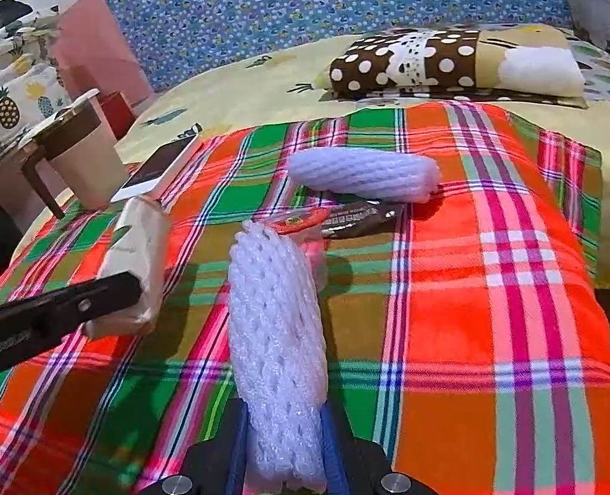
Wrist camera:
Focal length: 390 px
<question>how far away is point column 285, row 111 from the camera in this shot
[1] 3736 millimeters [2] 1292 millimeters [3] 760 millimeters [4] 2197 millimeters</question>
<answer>3</answer>
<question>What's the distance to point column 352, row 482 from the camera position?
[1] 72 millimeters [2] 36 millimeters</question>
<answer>1</answer>
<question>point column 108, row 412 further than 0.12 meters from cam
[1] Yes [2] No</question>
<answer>1</answer>
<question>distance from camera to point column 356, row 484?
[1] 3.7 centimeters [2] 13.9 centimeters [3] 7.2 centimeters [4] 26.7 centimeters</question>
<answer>3</answer>
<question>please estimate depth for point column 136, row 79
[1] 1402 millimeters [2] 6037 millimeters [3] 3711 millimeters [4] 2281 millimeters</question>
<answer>1</answer>
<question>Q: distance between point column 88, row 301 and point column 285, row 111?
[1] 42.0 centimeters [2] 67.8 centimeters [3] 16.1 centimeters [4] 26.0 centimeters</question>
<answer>2</answer>
